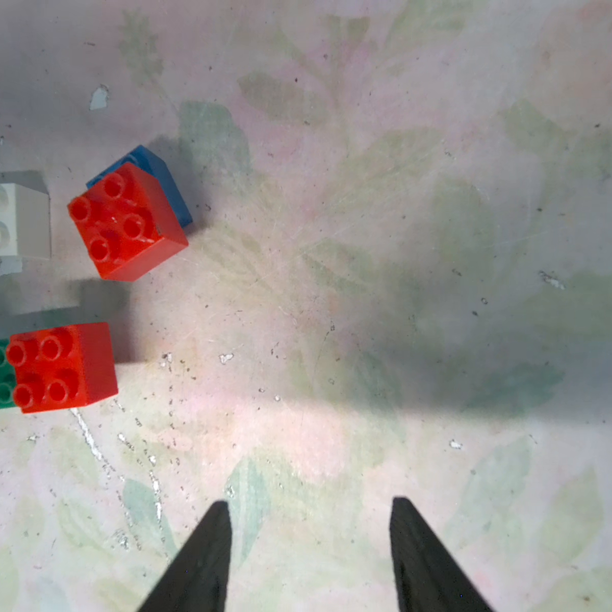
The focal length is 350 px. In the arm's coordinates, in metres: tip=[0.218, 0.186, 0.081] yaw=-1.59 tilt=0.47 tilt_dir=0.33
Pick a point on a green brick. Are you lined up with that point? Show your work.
Green brick: at (0, 373)
Going straight down, the gripper lands at: (327, 423)
Offset right in the image ≈ -0.140 m
Offset up in the image ≈ 0.024 m
Image right, in the arm's axes = (cos(yaw), sin(yaw)) = (cos(-1.59), sin(-1.59)) = (-0.019, -1.000)
Image up, in the arm's axes = (-sin(yaw), cos(yaw)) = (1.000, -0.019)
Move = offset right × image right + offset up × image up = -0.140 × (-0.019, -1.000) + 0.024 × (1.000, -0.019) = (0.027, 0.140) m
Goal = tip + move = (0.218, 0.186) + (0.027, 0.140) = (0.245, 0.326) m
Distance to move = √(0.027² + 0.140²) = 0.143 m
Lined up (within 0.02 m)? 0.143 ≥ 0.02, so no
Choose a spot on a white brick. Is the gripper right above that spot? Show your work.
White brick: at (3, 213)
Going straight down, the gripper lands at: (327, 423)
Offset right in the image ≈ -0.156 m
Offset up in the image ≈ 0.093 m
Image right, in the arm's axes = (cos(yaw), sin(yaw)) = (cos(-1.59), sin(-1.59)) = (-0.019, -1.000)
Image up, in the arm's axes = (-sin(yaw), cos(yaw)) = (1.000, -0.019)
Move = offset right × image right + offset up × image up = -0.156 × (-0.019, -1.000) + 0.093 × (1.000, -0.019) = (0.096, 0.154) m
Goal = tip + move = (0.218, 0.186) + (0.096, 0.154) = (0.314, 0.340) m
Distance to move = √(0.096² + 0.154²) = 0.181 m
Lined up (within 0.02 m)? 0.181 ≥ 0.02, so no
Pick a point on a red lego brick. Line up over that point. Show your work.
Red lego brick: at (122, 215)
Going straight down, the gripper lands at: (327, 423)
Offset right in the image ≈ -0.079 m
Offset up in the image ≈ 0.086 m
Image right, in the arm's axes = (cos(yaw), sin(yaw)) = (cos(-1.59), sin(-1.59)) = (-0.019, -1.000)
Image up, in the arm's axes = (-sin(yaw), cos(yaw)) = (1.000, -0.019)
Move = offset right × image right + offset up × image up = -0.079 × (-0.019, -1.000) + 0.086 × (1.000, -0.019) = (0.088, 0.077) m
Goal = tip + move = (0.218, 0.186) + (0.088, 0.077) = (0.306, 0.263) m
Distance to move = √(0.088² + 0.077²) = 0.117 m
Lined up before the move (within 0.02 m)? 0.117 ≥ 0.02, so no
